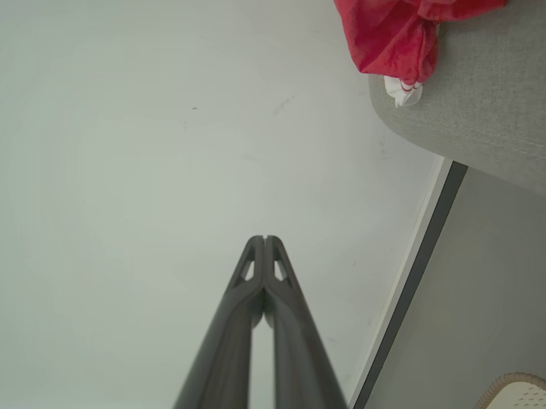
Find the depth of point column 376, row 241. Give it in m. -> 0.683 meters
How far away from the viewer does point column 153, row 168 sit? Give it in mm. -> 571 millimeters
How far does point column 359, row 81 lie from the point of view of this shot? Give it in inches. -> 21.3 inches
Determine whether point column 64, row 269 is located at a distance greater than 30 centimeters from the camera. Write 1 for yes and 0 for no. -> 1
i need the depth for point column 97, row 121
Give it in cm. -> 52.9 centimeters
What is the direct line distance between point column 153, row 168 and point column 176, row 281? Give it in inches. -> 11.4 inches
